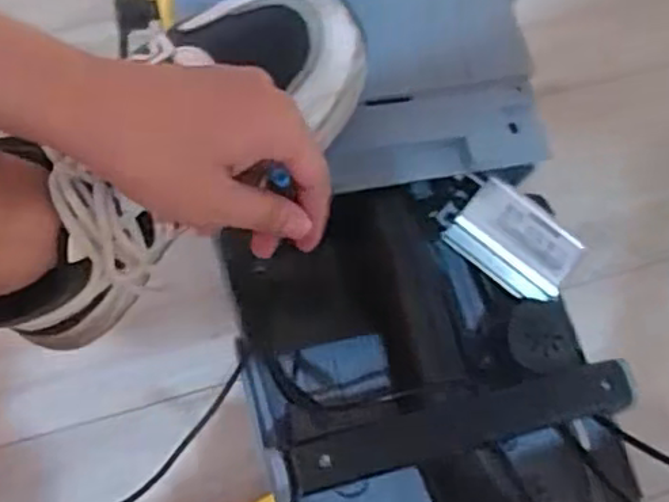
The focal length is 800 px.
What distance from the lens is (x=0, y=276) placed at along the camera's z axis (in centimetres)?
38.8

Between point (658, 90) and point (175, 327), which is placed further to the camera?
point (658, 90)

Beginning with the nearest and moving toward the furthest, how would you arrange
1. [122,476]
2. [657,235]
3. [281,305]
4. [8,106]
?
1. [8,106]
2. [281,305]
3. [122,476]
4. [657,235]

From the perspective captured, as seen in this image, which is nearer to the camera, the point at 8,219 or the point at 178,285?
the point at 8,219

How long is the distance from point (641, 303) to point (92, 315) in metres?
0.507

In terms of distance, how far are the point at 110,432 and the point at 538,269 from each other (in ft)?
1.303

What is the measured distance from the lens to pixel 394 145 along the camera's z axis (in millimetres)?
505

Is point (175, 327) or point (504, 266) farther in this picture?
point (175, 327)

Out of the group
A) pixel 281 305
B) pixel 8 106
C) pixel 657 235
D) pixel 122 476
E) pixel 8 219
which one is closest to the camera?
pixel 8 106

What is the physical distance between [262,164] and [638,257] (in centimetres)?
50.4

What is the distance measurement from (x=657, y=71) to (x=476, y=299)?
16.28 inches

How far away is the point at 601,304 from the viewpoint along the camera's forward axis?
74.0 cm

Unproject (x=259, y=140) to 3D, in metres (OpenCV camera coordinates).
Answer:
(-0.034, -0.051, 0.362)

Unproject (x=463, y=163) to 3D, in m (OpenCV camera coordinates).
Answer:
(0.083, -0.057, 0.515)

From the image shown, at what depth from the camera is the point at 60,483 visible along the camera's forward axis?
0.683 m

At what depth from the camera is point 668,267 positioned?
0.760 m

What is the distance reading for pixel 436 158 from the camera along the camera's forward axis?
512 mm

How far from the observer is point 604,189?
773mm

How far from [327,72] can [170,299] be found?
0.355m

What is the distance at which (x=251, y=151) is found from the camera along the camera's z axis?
36.3 cm

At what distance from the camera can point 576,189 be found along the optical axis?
30.09 inches

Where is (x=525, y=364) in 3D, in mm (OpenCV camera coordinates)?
(121, 71, 503)

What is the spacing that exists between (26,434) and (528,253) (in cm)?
45.8
